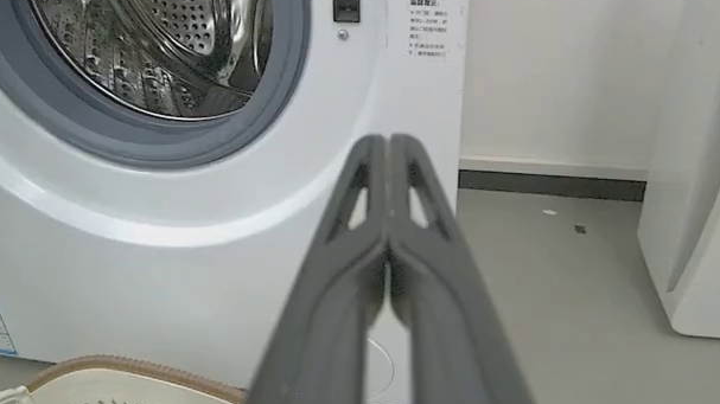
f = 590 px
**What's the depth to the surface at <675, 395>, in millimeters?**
721

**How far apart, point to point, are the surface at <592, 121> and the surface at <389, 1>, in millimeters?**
667

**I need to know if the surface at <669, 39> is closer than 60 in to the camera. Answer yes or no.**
Yes

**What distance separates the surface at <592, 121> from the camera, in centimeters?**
98.0

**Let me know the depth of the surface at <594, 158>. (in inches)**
40.1

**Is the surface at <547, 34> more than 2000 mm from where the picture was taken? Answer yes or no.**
No

